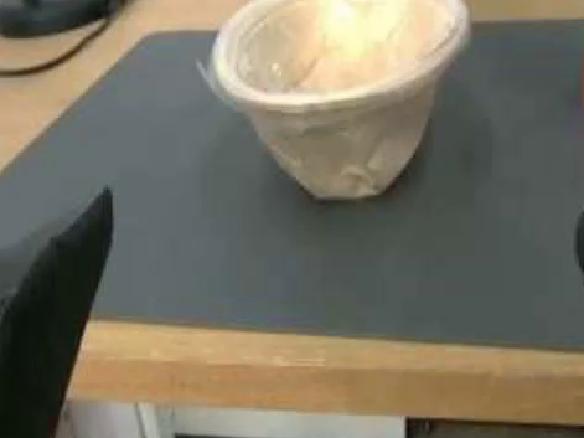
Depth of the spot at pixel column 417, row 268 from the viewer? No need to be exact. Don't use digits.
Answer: Twelve inches.
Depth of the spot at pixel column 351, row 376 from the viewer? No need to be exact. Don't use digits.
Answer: Ten inches.
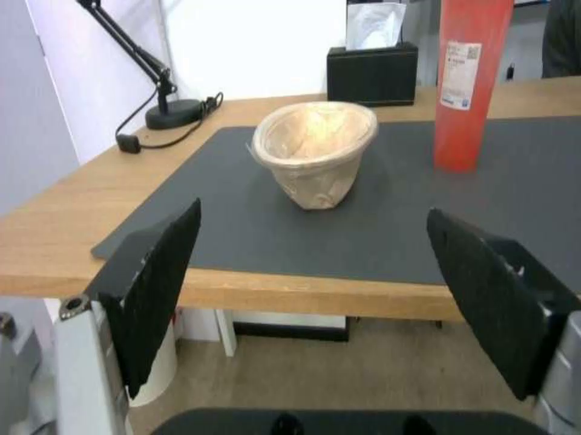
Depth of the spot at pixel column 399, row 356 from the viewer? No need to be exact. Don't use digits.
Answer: Forty-four inches.
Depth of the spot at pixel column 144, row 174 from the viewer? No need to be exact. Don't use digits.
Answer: Twenty inches.
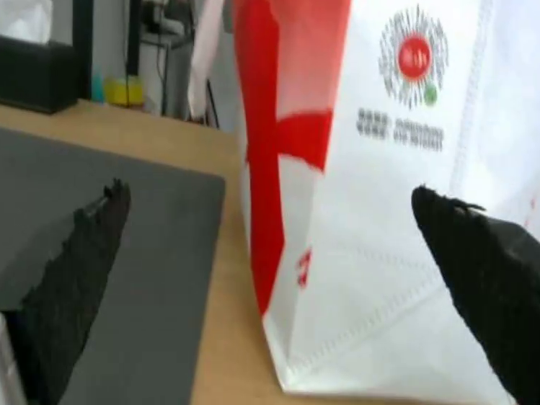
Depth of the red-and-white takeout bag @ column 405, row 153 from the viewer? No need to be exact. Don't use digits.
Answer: Nine inches.
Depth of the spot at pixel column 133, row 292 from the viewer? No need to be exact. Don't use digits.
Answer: Thirteen inches.
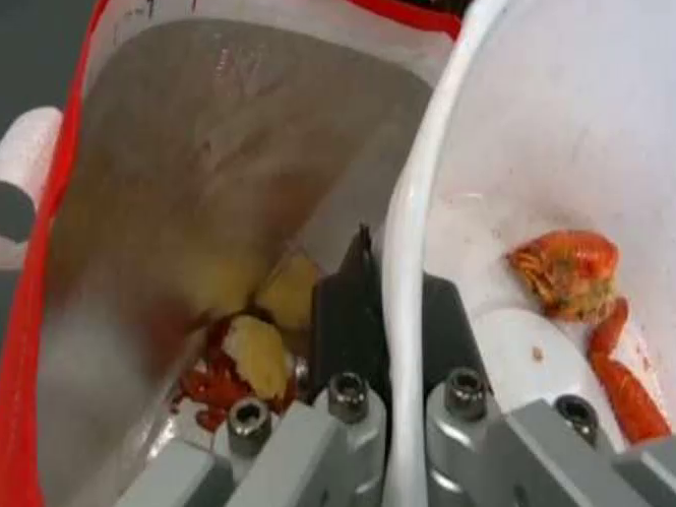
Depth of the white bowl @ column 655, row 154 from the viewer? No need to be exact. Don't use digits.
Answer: Eight inches.
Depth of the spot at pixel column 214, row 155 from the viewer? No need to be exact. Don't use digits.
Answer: Ten inches.
